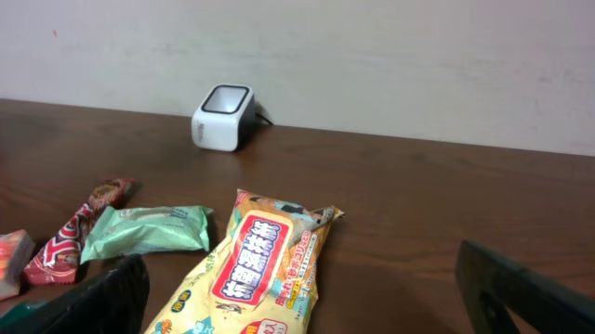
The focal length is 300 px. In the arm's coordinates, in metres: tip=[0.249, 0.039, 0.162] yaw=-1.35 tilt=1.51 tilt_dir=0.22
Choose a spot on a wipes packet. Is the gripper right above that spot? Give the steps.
Wipes packet: at (133, 231)
Going straight down, the gripper lands: below the image
Offset right in the image ≈ -0.161 m
Offset up in the image ≈ 0.165 m
Image right, in the arm's axes = (cos(yaw), sin(yaw)) = (cos(-1.35), sin(-1.35)) = (0.219, -0.976)
Image up, in the arm's axes = (-sin(yaw), cos(yaw)) = (0.976, 0.219)
Move = offset right × image right + offset up × image up = -0.161 × (0.219, -0.976) + 0.165 × (0.976, 0.219) = (0.126, 0.193) m
Target = tip + move = (0.249, 0.039) + (0.126, 0.193) = (0.375, 0.232) m
Distance to move = √(0.126² + 0.193²) = 0.230 m
Lined up (within 0.02 m)? 0.230 ≥ 0.02, so no
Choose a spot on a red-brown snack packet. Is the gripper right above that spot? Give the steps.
Red-brown snack packet: at (52, 265)
Going straight down, the gripper lands: below the image
Offset right in the image ≈ -0.235 m
Offset up in the image ≈ 0.142 m
Image right, in the arm's axes = (cos(yaw), sin(yaw)) = (cos(-1.35), sin(-1.35)) = (0.219, -0.976)
Image up, in the arm's axes = (-sin(yaw), cos(yaw)) = (0.976, 0.219)
Move = offset right × image right + offset up × image up = -0.235 × (0.219, -0.976) + 0.142 × (0.976, 0.219) = (0.087, 0.260) m
Target = tip + move = (0.249, 0.039) + (0.087, 0.260) = (0.336, 0.299) m
Distance to move = √(0.087² + 0.260²) = 0.274 m
Lined up (within 0.02 m)? 0.274 ≥ 0.02, so no
